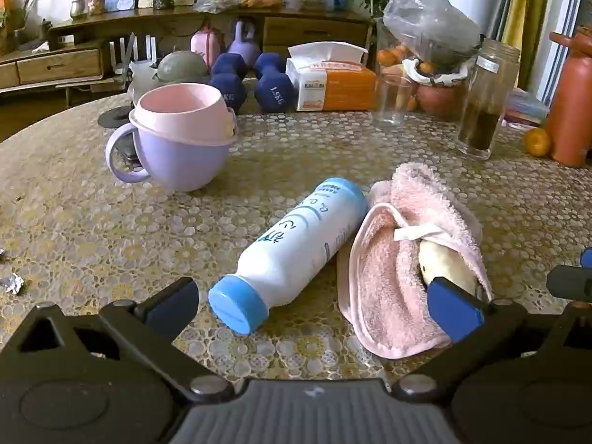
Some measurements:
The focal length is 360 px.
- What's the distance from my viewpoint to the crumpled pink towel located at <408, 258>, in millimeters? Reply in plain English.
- Roughly 257 mm.
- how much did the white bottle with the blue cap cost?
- can't tell from a photo
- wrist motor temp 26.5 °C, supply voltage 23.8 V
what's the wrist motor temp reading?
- The wrist motor temperature reads 26.5 °C.
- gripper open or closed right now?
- The gripper is open, with its jaws spread apart.
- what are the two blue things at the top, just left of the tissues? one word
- Dumbbells
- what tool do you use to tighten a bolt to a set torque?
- a torque wrench
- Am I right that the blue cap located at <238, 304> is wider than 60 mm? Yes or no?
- No
